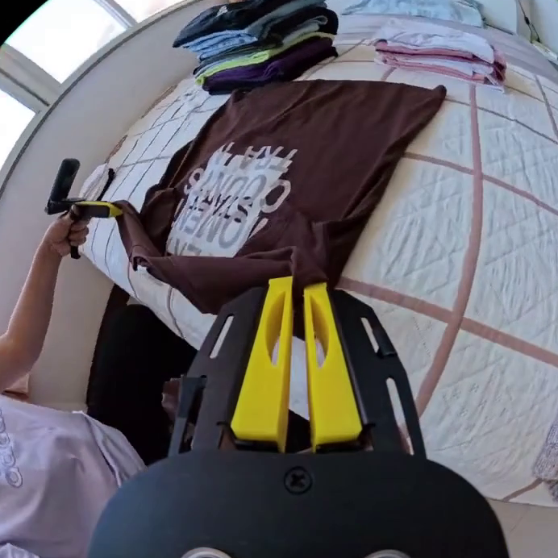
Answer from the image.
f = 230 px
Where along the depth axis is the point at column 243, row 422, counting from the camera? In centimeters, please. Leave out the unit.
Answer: 5.8
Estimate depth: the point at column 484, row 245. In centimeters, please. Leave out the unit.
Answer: 16.7
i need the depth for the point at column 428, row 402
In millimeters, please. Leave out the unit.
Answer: 149
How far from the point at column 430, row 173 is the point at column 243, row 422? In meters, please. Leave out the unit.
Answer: 0.302
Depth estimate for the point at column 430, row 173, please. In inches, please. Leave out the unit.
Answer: 8.6
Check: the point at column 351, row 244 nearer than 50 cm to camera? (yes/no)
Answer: yes
